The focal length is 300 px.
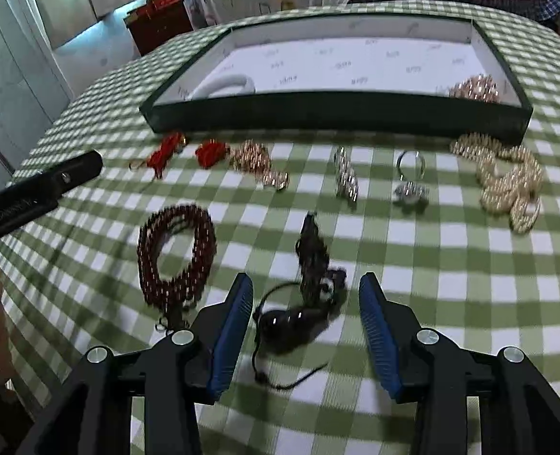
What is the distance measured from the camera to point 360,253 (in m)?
0.147

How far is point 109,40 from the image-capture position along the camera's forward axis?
1.804m

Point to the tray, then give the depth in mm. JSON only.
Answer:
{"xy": [336, 120], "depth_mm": 197}

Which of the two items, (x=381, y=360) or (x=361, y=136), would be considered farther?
(x=361, y=136)

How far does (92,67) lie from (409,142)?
2.752 m

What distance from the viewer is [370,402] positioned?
0.102m

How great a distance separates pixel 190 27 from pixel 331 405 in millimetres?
2395

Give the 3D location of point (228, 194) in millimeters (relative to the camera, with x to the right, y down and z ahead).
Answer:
(-34, -22, 196)

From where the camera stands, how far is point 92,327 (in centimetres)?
15.9

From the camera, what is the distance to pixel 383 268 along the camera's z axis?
0.455 ft

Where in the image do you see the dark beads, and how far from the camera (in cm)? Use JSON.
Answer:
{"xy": [302, 311], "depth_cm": 12.9}

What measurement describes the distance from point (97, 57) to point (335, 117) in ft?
8.777

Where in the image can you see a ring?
[411,176]

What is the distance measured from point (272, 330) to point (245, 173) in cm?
11.5

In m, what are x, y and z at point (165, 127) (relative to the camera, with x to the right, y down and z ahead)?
(-0.112, -0.094, 0.260)

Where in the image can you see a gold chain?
(259, 163)

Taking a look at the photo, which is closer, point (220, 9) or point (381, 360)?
point (381, 360)

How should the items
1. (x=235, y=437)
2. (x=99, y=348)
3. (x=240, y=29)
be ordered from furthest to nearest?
(x=240, y=29) > (x=235, y=437) > (x=99, y=348)

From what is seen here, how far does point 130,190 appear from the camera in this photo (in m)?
0.231

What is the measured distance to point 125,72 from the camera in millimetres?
495

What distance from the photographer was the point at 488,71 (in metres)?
0.205
